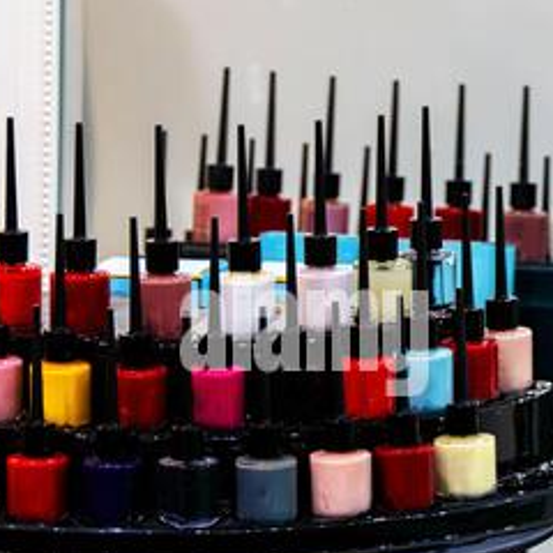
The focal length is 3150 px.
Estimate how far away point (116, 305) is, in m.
1.902
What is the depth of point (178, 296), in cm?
183.5
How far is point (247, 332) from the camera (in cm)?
180.0
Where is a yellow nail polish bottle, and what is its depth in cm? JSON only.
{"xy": [65, 360], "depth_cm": 178.9}
